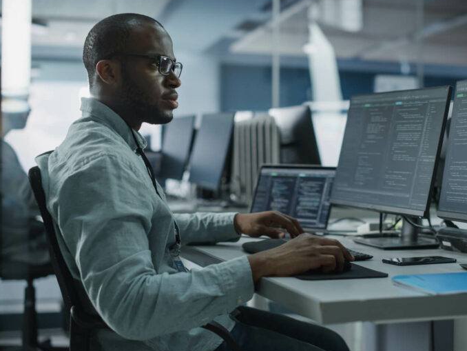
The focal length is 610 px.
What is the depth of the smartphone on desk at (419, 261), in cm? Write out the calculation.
Edge pixels: (382, 262), (455, 259)
Actual size ≈ 17.9 cm
Size in the image = sqrt((455 - 382)^2 + (262 - 259)^2) = 73 px
Distance from the camera = focal length * actual size / size in the image = 610 * 17.9 / 73 = 149.6 cm
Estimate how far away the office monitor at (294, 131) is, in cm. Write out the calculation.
Edge pixels: (289, 106), (300, 164)
Actual size ≈ 28.4 cm
Size in the image = sqrt((300 - 289)^2 + (164 - 106)^2) = 59 px
Distance from the camera = focal length * actual size / size in the image = 610 * 28.4 / 59 = 293.6 cm
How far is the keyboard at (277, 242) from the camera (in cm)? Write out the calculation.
Edge pixels: (242, 246), (372, 255)
Actual size ≈ 37.0 cm
Size in the image = sqrt((372 - 242)^2 + (255 - 246)^2) = 130 px
Distance from the camera = focal length * actual size / size in the image = 610 * 37.0 / 130 = 173.6 cm
